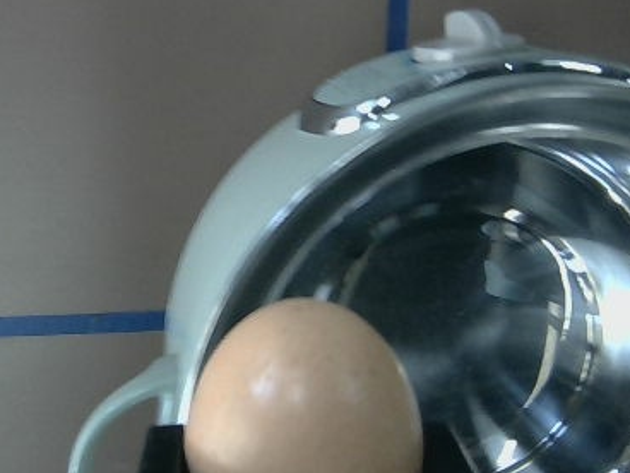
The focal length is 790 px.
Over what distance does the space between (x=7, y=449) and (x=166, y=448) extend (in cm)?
27.5

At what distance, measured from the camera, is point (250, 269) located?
0.816ft

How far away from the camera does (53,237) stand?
1.202 feet

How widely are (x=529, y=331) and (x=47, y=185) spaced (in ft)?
0.754

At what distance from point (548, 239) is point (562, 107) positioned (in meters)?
0.107

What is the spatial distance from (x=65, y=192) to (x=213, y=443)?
0.255 m

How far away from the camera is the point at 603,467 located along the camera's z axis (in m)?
0.358

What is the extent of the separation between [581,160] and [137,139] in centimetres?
19.2

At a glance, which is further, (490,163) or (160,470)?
(490,163)

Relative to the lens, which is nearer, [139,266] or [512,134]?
[512,134]

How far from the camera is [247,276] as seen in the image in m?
0.249

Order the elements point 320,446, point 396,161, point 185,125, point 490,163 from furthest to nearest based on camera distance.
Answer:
point 185,125, point 490,163, point 396,161, point 320,446

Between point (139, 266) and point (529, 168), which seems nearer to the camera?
point (529, 168)

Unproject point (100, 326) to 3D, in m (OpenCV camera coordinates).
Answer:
(-0.104, 0.044, 0.379)

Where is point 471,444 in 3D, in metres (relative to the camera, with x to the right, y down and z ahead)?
(0.069, 0.092, 0.368)

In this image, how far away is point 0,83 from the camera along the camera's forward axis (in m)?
0.348

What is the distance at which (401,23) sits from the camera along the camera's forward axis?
1.220ft

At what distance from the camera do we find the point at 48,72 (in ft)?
1.149

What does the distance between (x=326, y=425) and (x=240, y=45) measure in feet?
0.859

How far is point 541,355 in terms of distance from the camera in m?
0.369

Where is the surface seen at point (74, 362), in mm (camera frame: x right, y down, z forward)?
(-117, 61, 380)

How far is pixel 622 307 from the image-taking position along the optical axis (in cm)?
35.2

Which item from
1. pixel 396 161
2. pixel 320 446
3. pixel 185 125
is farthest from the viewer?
pixel 185 125
